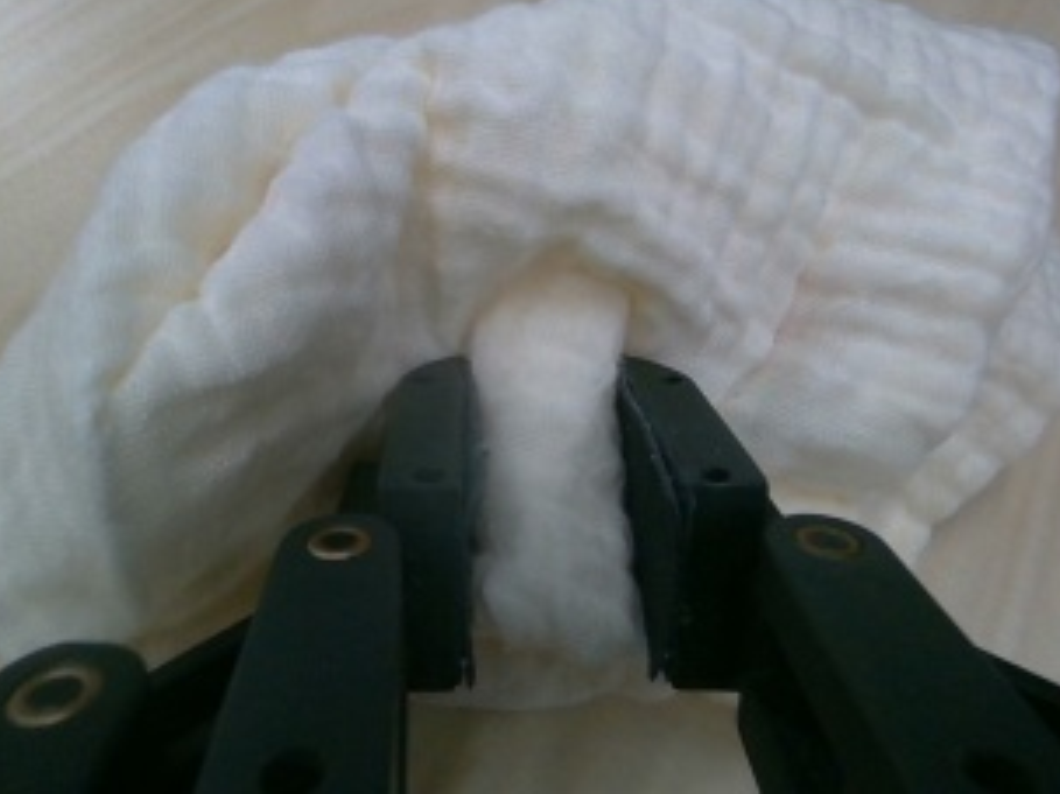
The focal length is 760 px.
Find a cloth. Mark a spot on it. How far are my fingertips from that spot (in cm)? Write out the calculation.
Where the fingertips would meet: at (538, 418), depth ≈ 11.2 cm
Cloth: at (704, 180), depth ≈ 9.5 cm
Forward = object depth − fingertip depth = 9.5 − 11.2 = -1.7 cm
Right of the fingertips ≈ 1.9 cm
Down from the fingertips ≈ -3.1 cm
Distance = √(forward² + right² + down²) = √((-1.7)² + 1.9² + (-3.1)²) = 4.0 cm
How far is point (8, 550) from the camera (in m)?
0.08
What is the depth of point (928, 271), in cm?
9.6
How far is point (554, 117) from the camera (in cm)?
8.9
